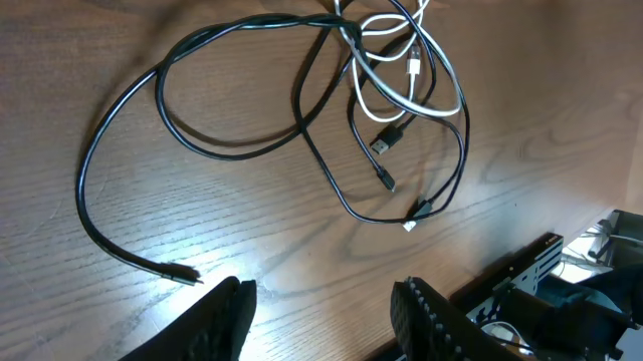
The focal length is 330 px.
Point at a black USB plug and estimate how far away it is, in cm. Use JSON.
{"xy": [389, 135], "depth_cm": 32.7}
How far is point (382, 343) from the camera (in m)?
0.407
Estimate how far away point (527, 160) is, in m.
0.497
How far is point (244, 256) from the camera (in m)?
0.277
